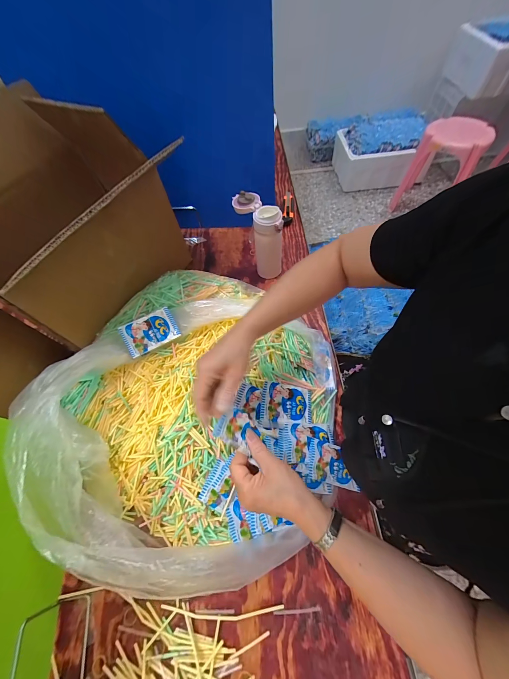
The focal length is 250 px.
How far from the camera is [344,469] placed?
44.8 centimetres

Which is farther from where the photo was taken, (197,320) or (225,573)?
(197,320)

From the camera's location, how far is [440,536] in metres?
0.218

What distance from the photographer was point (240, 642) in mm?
366

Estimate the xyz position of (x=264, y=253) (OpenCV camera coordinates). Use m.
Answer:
(0.024, -0.217, 0.639)

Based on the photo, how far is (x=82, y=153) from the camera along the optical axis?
630 millimetres

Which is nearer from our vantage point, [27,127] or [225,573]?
[225,573]

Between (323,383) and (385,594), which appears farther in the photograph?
(323,383)

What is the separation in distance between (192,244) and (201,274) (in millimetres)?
280

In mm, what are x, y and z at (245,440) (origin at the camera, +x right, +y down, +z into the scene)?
(-13, 136, 343)

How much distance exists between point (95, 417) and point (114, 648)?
34.6 centimetres

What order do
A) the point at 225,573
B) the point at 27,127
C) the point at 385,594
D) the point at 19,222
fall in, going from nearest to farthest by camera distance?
the point at 385,594 < the point at 225,573 < the point at 27,127 < the point at 19,222

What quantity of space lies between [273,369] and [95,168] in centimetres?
69.2

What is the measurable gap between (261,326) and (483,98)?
2.111 metres

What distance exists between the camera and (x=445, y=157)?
1.886 metres

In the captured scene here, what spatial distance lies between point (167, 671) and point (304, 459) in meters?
0.341

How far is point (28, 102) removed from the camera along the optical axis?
0.528m

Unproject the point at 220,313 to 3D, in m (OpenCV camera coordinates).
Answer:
(-0.071, -0.054, 0.521)

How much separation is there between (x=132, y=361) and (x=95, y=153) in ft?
1.649

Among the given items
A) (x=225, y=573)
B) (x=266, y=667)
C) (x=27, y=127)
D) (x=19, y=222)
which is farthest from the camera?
(x=19, y=222)

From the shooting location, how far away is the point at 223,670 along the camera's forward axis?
351 millimetres

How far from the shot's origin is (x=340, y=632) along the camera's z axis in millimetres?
366

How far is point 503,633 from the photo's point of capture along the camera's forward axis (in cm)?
20.2
